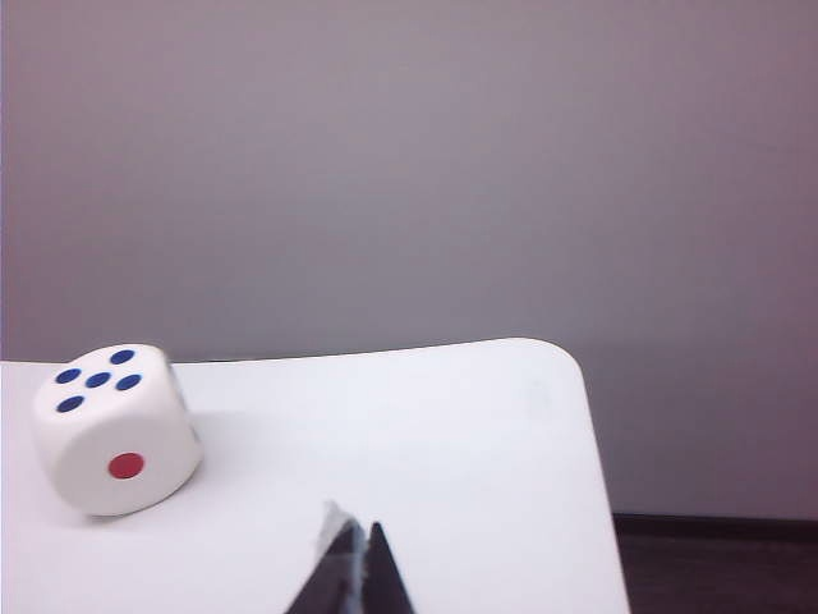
Measured against the claw, the large white rounded-corner dice lies left.
The approach depth from the fingertips to the large white rounded-corner dice is about 193 millimeters.
